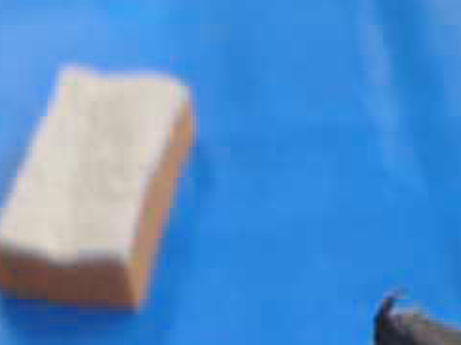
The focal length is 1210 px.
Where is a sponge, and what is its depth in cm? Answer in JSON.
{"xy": [79, 223], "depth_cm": 46.0}
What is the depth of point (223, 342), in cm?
45.1
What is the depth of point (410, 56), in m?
0.554
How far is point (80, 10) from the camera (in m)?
0.603
